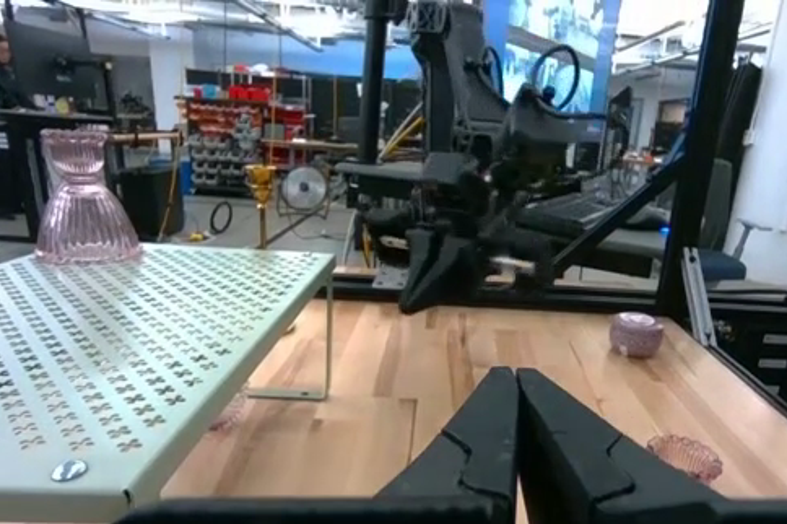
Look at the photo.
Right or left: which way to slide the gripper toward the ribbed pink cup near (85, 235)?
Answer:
Left
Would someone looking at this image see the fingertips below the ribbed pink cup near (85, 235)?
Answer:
Yes
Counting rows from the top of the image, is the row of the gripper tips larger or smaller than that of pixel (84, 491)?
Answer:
Smaller
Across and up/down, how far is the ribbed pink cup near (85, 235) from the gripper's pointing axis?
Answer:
10.2 inches left / 0.9 inches down
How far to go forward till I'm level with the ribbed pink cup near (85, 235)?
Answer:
9.2 inches
